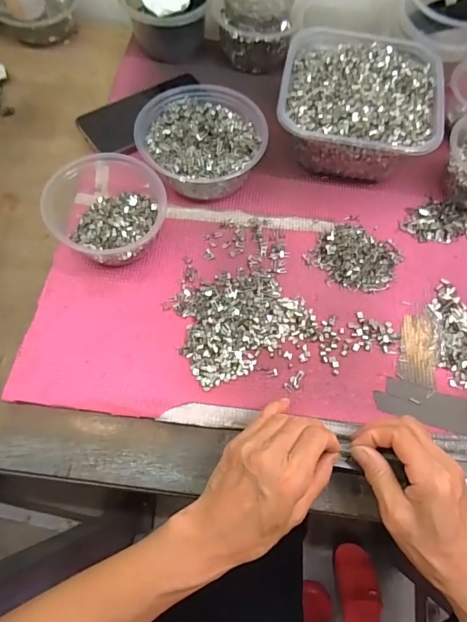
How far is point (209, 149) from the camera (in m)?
0.438
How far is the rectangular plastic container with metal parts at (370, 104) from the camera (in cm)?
48.2
